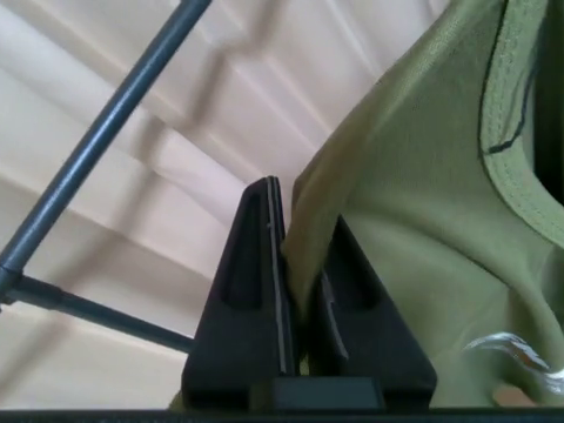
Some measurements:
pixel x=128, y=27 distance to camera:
50.2 centimeters
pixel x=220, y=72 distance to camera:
58.3 centimeters
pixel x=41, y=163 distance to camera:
50.5 centimeters
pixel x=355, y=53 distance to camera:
74.8 centimeters
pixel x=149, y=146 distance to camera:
48.7 centimeters
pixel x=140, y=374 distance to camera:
69.5 centimeters
